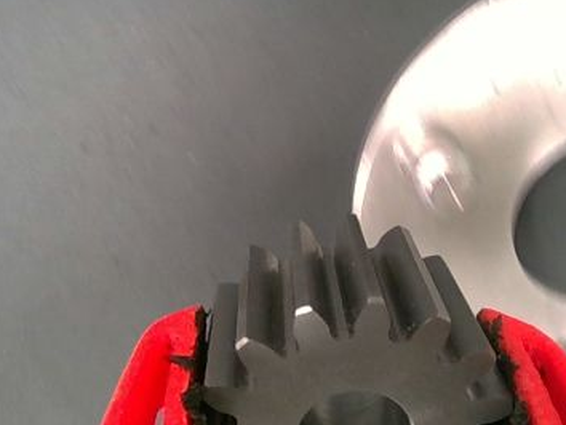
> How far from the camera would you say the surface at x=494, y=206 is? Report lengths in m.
0.175 metres
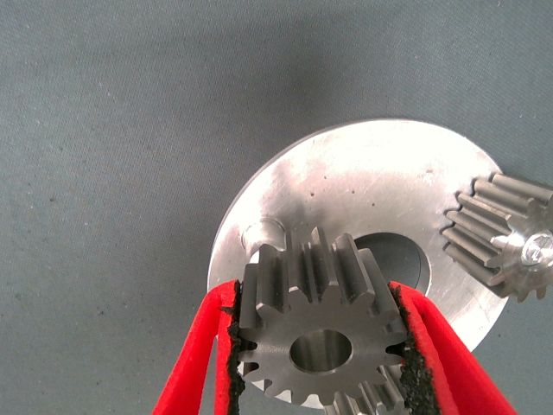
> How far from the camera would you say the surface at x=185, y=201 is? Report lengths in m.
0.126 metres
